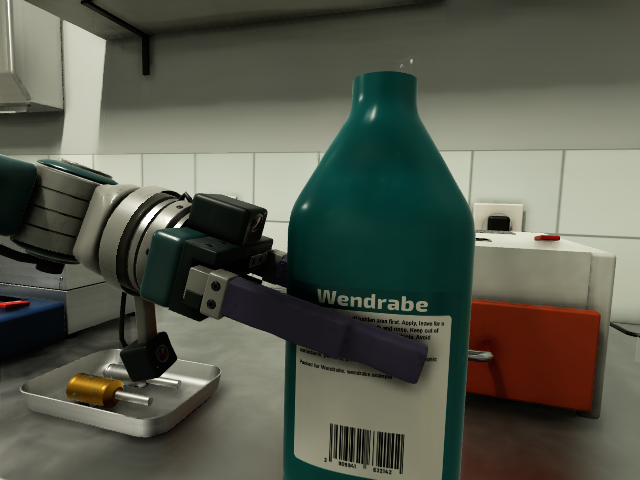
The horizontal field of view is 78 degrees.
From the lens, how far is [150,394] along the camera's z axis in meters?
0.394

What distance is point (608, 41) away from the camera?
0.660 metres

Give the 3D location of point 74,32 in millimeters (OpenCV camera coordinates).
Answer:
(-613, -518, 987)

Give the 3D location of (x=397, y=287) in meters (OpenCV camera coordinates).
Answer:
(0.037, 0.023, 0.188)

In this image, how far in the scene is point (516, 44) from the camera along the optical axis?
701 millimetres

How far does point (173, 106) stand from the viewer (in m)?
0.920

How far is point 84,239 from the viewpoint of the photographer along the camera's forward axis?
0.772 ft

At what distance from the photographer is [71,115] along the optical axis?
101.2 cm

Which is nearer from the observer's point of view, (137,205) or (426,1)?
(137,205)

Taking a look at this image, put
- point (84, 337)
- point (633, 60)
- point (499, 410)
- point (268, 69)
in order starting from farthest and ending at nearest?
point (268, 69), point (633, 60), point (84, 337), point (499, 410)

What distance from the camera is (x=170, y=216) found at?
0.224 meters

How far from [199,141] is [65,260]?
709 mm

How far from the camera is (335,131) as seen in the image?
0.811 meters

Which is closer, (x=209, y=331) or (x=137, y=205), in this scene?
(x=137, y=205)

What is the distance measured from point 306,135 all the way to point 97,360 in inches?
22.43

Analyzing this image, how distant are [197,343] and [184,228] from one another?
1.179 ft

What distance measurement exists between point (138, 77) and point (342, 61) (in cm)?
50.1

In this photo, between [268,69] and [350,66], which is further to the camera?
[268,69]

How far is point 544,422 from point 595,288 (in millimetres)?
132

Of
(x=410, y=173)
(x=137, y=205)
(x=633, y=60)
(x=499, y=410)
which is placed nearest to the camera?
(x=410, y=173)

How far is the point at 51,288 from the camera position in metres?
0.533

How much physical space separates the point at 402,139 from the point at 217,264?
0.362 ft

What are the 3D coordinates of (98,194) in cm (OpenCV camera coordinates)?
(-13.4, -2.8, 23.9)
